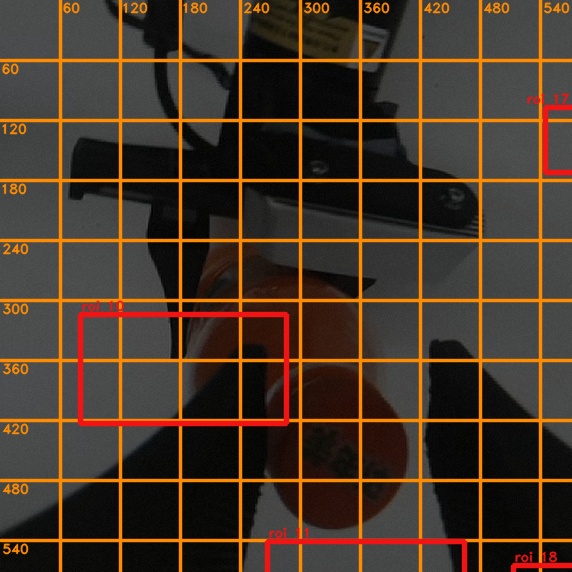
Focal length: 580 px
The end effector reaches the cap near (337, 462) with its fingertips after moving 0.3 cm to the left, 1.4 cm down and 0.7 cm back.
